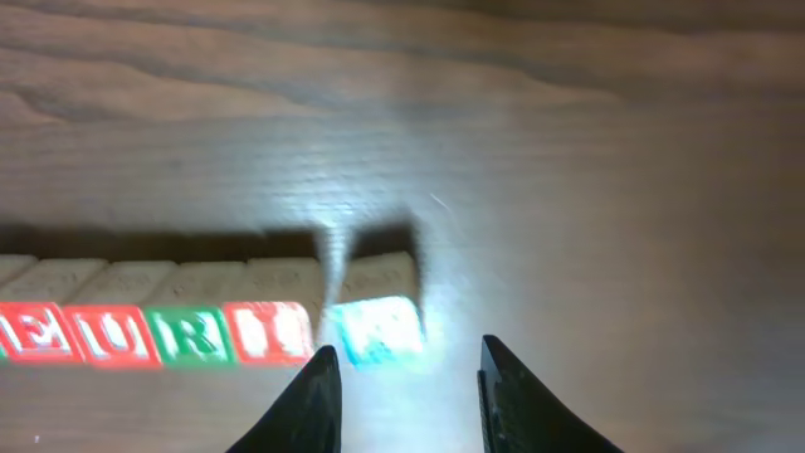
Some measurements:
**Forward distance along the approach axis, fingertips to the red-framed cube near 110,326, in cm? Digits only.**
5.0

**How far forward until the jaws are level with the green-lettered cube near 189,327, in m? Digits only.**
0.050

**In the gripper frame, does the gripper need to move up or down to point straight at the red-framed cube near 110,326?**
down

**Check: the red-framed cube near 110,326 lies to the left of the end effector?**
Yes.

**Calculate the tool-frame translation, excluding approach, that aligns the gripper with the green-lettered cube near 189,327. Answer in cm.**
7.9 to the left, 2.8 down

